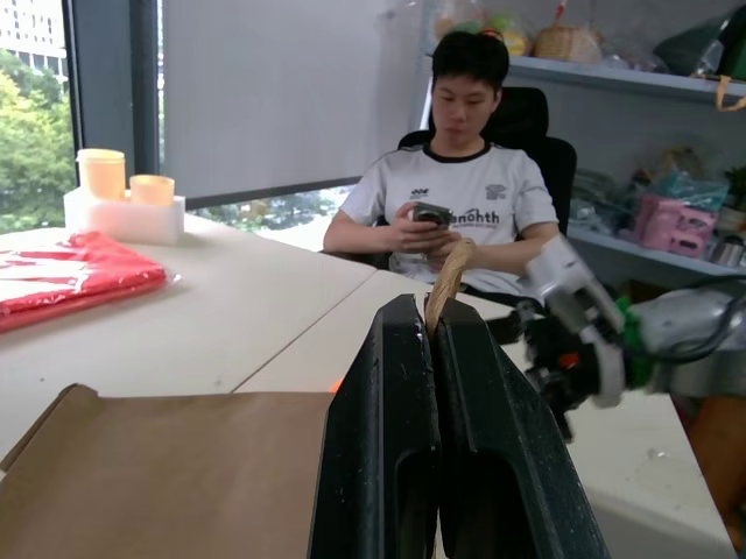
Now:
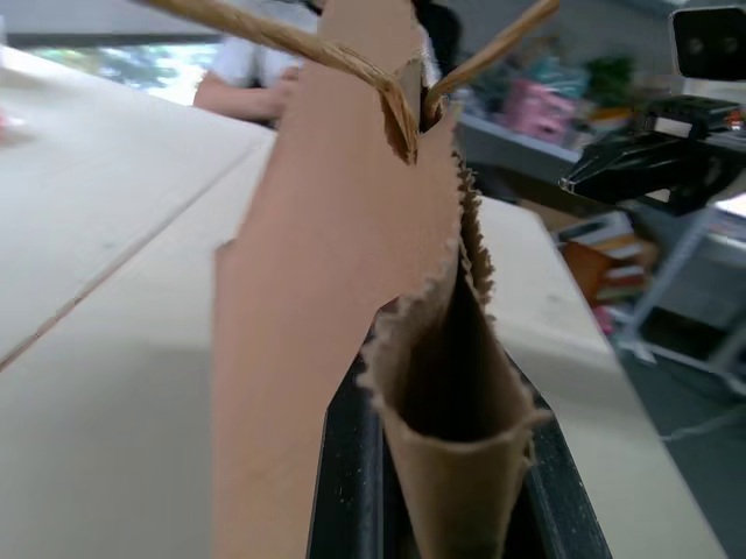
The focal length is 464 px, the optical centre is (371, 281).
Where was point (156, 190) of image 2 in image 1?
[268, 332]
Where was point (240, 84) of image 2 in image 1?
[366, 222]
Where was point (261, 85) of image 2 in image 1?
[385, 222]
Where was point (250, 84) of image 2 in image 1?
[375, 221]
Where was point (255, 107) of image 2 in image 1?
[378, 243]
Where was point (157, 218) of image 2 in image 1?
[263, 358]
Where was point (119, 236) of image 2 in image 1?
[230, 375]
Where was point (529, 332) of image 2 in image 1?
[613, 491]
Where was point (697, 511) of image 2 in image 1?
out of view
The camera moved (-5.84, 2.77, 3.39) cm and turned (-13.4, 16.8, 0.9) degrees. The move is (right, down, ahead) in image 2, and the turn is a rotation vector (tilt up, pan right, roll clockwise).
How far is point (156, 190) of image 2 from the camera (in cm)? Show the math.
In image 1: (268, 332)
Lens distortion: small
Corrected for the turn = (268, 332) rotated by (13.4, -16.8, -0.9) degrees = (110, 225)
Shift in x = 110 − 156 = -46 px
Pixels from centre = 110 − 371 = -261 px
Depth = (focal length × move right − pixels from centre × move ahead) ÷ shift = (464 × (-5.84) − (-261) × 3.39) ÷ (-46) = (-2709.76 − (-884.79)) ÷ (-46) = -1824.97 ÷ (-46) = 39.7 cm
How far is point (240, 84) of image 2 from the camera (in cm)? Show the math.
In image 1: (366, 222)
Lens distortion: small
Corrected for the turn = (366, 222) rotated by (13.4, -16.8, -0.9) degrees = (218, 101)
Shift in x = 218 − 240 = -22 px
Pixels from centre = 218 − 371 = -153 px
Depth = (focal length × move right − pixels from centre × move ahead) ÷ shift = (464 × (-5.84) − (-153) × 3.39) ÷ (-22) = (-2709.76 − (-518.67)) ÷ (-22) = -2191.09 ÷ (-22) = 99.6 cm
